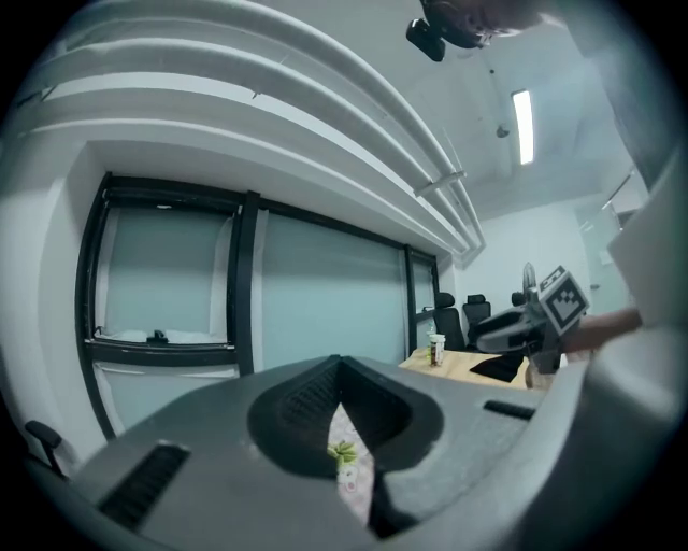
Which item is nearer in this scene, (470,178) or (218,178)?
(218,178)

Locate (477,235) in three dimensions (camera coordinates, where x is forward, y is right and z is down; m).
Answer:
(2.032, 2.063, -0.619)

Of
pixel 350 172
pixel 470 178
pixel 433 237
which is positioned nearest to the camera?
pixel 350 172

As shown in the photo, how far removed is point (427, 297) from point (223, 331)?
234.2cm

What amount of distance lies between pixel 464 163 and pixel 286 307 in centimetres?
346.7

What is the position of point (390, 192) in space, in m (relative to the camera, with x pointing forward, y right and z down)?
(1.178, 0.377, -0.663)

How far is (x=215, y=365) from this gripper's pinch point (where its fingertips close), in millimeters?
909

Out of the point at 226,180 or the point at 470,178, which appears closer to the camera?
the point at 226,180

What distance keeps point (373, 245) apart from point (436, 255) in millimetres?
1434

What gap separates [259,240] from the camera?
34.95 inches

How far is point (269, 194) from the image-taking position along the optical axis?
2.763 ft

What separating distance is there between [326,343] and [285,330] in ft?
1.048

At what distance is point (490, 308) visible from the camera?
2206 millimetres

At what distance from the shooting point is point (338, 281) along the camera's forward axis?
4.027 ft

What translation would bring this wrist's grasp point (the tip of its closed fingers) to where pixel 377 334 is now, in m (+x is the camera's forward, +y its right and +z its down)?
(1.328, 0.313, 0.492)

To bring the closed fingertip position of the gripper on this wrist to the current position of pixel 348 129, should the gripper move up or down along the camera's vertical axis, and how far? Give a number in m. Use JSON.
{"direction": "up", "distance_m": 0.770}

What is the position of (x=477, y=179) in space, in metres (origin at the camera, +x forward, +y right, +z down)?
(2.418, 2.706, -1.940)

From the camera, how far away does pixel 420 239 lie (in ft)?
5.472

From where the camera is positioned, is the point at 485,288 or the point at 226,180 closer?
the point at 226,180

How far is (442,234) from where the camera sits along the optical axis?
6.393 ft

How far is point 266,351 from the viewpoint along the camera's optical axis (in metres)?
0.841

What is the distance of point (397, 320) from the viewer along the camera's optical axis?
1.652m

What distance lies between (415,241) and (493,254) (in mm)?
2097

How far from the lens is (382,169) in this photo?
3.285 ft

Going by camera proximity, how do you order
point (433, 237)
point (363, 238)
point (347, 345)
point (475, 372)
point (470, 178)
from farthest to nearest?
point (470, 178)
point (433, 237)
point (363, 238)
point (347, 345)
point (475, 372)

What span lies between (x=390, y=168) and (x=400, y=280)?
1194 millimetres

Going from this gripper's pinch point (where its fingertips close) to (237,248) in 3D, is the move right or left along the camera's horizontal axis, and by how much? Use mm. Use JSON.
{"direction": "left", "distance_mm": 557}
